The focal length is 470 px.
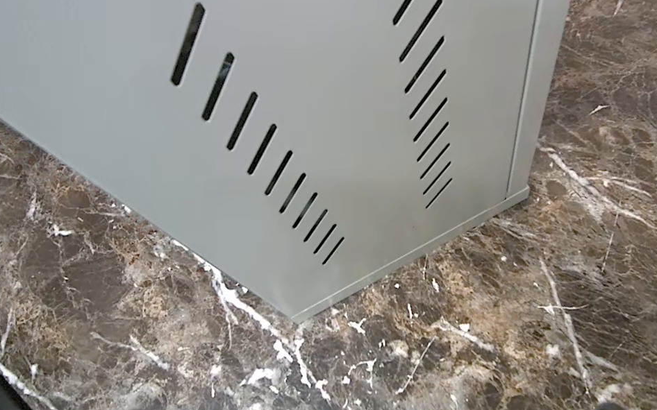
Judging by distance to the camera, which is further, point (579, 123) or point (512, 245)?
point (579, 123)

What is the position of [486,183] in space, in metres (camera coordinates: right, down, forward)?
(0.111, -0.015, 0.315)

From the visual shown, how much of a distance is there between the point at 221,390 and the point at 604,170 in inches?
13.52

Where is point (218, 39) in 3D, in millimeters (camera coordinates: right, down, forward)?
(-33, -48, 144)

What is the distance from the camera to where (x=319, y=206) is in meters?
0.250

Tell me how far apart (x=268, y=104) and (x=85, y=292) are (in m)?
0.347

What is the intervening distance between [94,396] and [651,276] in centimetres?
43.5

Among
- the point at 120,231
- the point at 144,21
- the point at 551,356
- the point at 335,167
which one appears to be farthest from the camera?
the point at 120,231

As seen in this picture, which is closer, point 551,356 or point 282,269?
point 282,269

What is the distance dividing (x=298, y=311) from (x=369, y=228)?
0.097 m

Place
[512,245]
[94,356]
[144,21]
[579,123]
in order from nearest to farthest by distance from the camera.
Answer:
[144,21]
[512,245]
[579,123]
[94,356]

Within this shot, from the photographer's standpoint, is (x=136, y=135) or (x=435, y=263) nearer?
(x=136, y=135)

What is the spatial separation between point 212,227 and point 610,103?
34.8 centimetres

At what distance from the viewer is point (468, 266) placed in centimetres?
36.1

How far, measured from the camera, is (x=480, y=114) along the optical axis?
24.3cm

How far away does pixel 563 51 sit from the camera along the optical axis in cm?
41.1

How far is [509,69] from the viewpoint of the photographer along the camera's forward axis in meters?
0.220

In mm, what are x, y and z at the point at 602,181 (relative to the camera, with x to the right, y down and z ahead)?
(222, -18, 357)

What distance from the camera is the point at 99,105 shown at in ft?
0.484

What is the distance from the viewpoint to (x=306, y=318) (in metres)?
0.373

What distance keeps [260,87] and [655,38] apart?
1.335 ft

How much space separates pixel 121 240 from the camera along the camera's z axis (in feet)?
1.501

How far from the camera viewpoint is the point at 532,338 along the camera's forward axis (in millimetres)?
329
